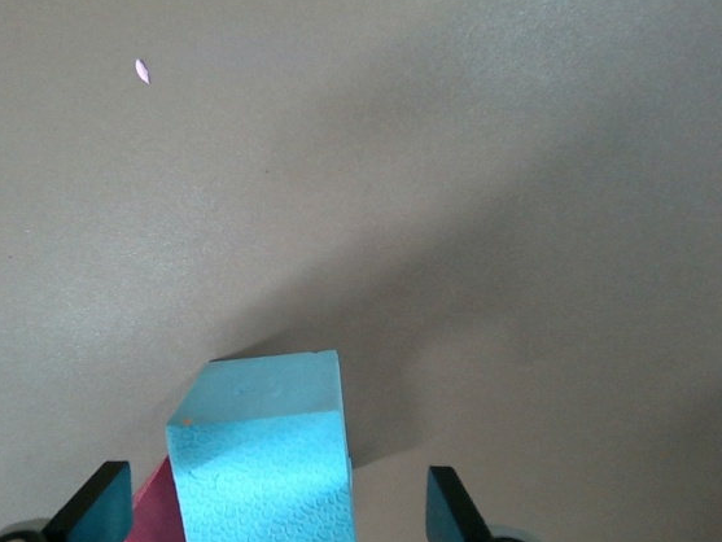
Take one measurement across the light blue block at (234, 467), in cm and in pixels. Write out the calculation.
Physical size: about 5.9 cm
Edge pixels: (173, 473), (347, 456)
Apparent size = sqrt((347 - 173)^2 + (473 - 456)^2) = 175 px
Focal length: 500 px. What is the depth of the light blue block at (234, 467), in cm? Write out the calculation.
Depth = focal length * physical size / apparent size = 500 * 5.9 / 175 = 16.9 cm
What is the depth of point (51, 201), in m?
0.21
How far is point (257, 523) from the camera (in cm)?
17.2
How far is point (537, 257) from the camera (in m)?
0.21
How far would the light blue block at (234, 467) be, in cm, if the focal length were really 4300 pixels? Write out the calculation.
Depth = focal length * physical size / apparent size = 4300 * 5.9 / 175 = 145.0 cm
